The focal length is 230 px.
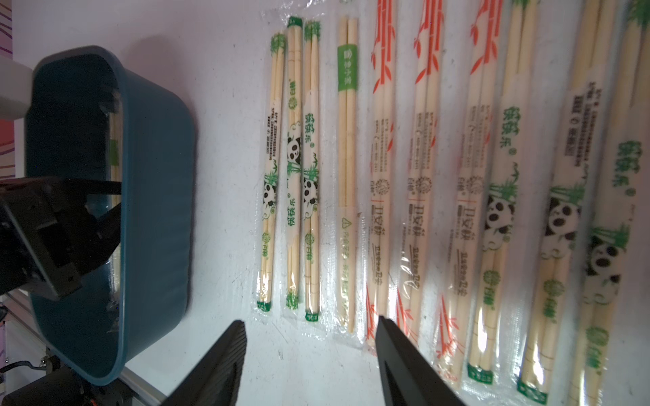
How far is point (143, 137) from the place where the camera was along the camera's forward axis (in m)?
0.160

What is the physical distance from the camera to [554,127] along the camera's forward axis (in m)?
0.115

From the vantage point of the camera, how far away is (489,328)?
0.126 metres

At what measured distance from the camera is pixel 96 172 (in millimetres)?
262

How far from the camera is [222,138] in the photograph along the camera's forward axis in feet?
0.658

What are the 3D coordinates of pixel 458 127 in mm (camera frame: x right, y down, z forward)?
(82, -40, 131)

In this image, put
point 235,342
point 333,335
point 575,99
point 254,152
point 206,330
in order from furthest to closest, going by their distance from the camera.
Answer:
point 206,330
point 254,152
point 333,335
point 575,99
point 235,342

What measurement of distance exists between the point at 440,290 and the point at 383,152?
3.37 inches

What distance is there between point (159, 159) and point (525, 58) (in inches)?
9.32

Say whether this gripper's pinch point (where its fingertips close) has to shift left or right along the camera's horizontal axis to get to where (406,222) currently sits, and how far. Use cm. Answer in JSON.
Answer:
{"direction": "right", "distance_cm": 5.6}

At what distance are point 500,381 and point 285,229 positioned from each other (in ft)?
0.511

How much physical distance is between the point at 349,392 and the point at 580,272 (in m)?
0.152

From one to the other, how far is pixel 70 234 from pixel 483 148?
0.272 m

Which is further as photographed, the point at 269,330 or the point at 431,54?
the point at 269,330

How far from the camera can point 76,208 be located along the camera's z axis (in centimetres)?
16.6

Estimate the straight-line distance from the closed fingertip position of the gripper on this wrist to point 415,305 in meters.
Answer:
0.076

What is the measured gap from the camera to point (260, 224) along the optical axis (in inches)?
7.47

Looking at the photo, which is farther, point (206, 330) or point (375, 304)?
point (206, 330)

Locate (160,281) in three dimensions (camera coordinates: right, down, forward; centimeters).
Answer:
(-12.7, 6.0, 18.5)

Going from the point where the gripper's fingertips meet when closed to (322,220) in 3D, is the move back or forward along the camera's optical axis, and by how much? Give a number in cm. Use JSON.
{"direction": "forward", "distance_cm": 7.2}

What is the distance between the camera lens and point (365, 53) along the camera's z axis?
15.0cm

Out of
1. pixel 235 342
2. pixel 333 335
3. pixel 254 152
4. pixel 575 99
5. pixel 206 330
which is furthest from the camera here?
pixel 206 330

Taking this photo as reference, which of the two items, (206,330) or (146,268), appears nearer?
(146,268)

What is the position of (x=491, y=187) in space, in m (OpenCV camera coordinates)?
(0.094, -0.008, 0.123)

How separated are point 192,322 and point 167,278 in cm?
6.2

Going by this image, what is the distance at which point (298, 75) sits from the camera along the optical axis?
0.168m

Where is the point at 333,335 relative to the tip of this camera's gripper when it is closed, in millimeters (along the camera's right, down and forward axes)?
(12, 40, 71)
